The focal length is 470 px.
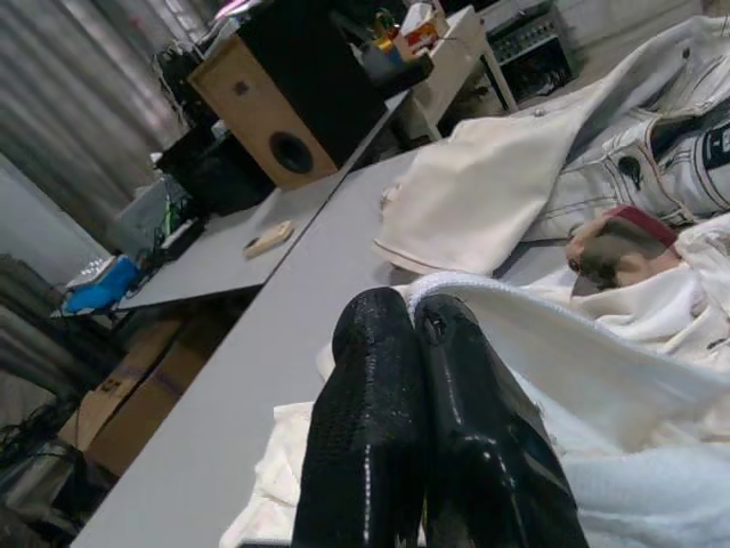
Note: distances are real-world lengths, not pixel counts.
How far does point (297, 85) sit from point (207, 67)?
18.9cm

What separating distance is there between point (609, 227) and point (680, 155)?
0.251 ft

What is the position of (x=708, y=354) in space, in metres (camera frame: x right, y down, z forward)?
(0.201, 0.045, 0.266)

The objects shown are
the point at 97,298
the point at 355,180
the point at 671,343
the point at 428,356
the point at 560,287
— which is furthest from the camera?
the point at 97,298

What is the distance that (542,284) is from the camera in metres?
0.399

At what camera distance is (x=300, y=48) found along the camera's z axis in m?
0.903

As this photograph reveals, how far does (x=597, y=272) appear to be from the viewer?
1.136 ft

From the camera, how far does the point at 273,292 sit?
28.94 inches

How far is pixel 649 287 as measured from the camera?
0.307 meters

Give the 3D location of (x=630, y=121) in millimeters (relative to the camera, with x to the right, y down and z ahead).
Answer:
(234, -138, 401)

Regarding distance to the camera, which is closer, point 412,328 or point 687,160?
point 412,328

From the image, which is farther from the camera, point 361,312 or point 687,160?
point 687,160

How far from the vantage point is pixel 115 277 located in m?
1.279

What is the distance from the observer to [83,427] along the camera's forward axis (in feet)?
3.855

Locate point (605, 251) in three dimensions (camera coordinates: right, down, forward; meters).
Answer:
(0.182, -0.019, 0.346)

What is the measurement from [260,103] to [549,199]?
0.688 metres

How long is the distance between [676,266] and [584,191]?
4.19 inches

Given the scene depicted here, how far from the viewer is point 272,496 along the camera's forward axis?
38.5 centimetres

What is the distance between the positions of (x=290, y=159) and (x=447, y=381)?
1.002m

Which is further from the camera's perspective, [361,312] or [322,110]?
[322,110]

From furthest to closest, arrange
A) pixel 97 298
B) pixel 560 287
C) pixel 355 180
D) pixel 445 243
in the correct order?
1. pixel 97 298
2. pixel 355 180
3. pixel 445 243
4. pixel 560 287

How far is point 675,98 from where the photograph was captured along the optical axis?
41.0 cm

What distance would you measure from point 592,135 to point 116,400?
1.244 metres
